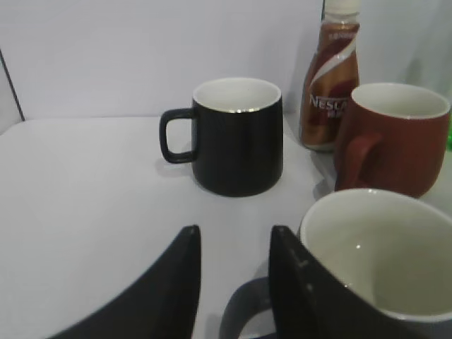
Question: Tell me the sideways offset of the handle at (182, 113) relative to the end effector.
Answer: left 4.2 centimeters

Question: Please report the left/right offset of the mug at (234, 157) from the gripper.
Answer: right 0.4 centimeters

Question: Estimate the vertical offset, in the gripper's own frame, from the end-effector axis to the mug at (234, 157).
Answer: down 3.3 centimeters

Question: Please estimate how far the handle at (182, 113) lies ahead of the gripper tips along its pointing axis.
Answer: 20.0 centimeters

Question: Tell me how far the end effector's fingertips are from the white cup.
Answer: 11.2 centimeters

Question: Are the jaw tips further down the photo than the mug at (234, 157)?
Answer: yes

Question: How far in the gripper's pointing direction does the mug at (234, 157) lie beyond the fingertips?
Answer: 17.5 centimeters

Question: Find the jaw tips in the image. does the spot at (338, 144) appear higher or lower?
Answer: higher

